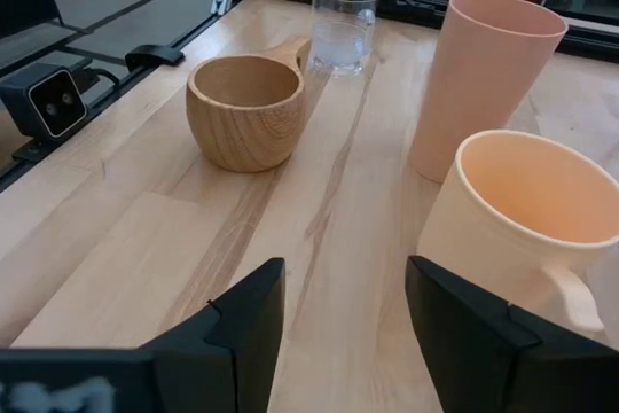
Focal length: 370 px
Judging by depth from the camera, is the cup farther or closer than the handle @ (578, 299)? farther
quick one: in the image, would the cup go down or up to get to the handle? down
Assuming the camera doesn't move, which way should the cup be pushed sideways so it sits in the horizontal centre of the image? left
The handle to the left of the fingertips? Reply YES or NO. NO
